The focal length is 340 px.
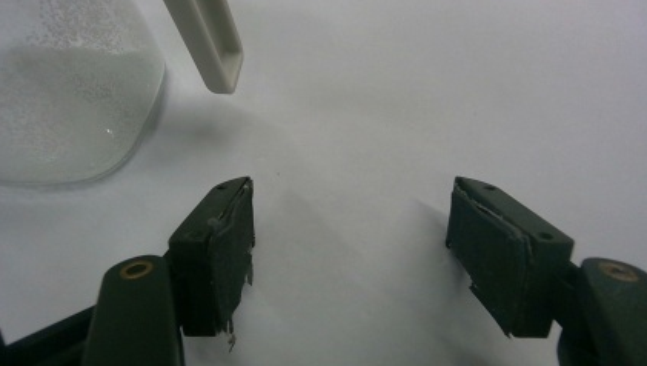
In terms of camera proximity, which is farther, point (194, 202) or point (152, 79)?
point (152, 79)

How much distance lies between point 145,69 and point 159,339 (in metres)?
0.134

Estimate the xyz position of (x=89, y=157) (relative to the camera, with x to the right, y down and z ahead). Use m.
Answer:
(-0.088, -0.010, 0.125)

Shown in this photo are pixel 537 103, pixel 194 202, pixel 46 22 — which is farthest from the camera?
pixel 46 22

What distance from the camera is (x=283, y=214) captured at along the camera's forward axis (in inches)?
4.45

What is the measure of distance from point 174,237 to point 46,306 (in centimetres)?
7.0

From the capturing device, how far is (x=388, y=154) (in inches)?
4.91

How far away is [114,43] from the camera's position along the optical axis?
156mm

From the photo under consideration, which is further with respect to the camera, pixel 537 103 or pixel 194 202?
pixel 537 103

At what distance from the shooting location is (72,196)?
0.384ft

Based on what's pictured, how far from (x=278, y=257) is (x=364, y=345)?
0.036 m

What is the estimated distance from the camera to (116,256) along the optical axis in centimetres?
10.7

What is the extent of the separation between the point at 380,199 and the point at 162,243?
0.074 metres

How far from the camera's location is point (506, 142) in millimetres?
127

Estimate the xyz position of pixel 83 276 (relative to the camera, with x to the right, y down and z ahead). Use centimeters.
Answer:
(-7.5, 2.9, 10.4)

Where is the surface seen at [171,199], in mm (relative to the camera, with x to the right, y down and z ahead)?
(-53, 6, 116)

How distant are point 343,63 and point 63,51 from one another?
0.424 ft

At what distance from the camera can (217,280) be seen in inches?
2.60

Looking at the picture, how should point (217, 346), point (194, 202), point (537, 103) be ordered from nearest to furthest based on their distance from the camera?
point (217, 346) < point (194, 202) < point (537, 103)

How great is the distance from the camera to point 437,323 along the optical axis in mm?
96

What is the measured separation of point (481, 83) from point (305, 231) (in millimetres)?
100

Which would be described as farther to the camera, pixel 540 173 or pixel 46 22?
pixel 46 22

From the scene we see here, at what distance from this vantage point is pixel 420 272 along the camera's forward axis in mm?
103
